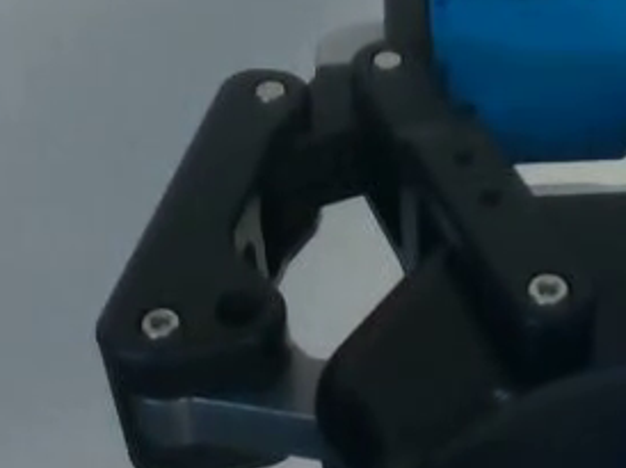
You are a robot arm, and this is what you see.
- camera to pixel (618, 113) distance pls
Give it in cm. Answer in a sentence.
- The image puts pixel (618, 113) at a depth of 19 cm.
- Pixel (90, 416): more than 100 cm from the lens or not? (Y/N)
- N
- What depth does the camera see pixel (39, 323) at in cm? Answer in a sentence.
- From the lens, pixel (39, 323) is about 49 cm away.
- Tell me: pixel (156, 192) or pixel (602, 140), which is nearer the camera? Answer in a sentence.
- For pixel (156, 192) versus pixel (602, 140), closer to the camera is pixel (602, 140).
